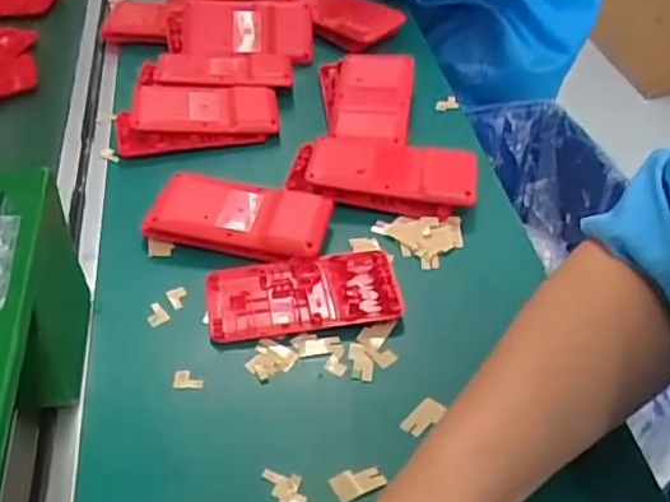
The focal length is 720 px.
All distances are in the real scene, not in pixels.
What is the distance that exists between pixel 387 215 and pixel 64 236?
23.0cm

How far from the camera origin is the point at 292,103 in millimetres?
652

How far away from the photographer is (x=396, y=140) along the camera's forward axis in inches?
22.41

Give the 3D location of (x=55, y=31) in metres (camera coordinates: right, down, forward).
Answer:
(-0.301, -0.235, 0.756)

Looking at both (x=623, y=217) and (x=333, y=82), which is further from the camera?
(x=333, y=82)

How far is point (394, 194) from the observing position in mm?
521

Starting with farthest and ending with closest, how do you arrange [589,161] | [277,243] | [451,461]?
[589,161]
[277,243]
[451,461]

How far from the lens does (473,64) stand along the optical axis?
93.9 centimetres

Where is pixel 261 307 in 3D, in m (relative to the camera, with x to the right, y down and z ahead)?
(-0.048, 0.037, 0.457)

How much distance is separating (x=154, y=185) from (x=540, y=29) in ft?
1.86

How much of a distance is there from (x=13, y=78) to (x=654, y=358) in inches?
22.85

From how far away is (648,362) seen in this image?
35.4 centimetres

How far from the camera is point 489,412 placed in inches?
12.29

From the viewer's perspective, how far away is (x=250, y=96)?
2.009ft

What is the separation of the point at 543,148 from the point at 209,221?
53.7cm

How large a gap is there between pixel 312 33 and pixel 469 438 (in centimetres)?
48.8

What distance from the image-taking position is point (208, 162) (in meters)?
0.58

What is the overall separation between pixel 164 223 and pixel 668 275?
30.4 centimetres

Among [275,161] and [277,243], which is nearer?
[277,243]

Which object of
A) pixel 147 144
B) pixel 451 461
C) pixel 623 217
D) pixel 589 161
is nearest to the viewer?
pixel 451 461

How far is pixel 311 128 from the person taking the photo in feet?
2.14

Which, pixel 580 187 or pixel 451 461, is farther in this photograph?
pixel 580 187

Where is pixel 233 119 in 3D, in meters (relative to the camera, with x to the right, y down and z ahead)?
(-0.085, -0.107, 0.591)
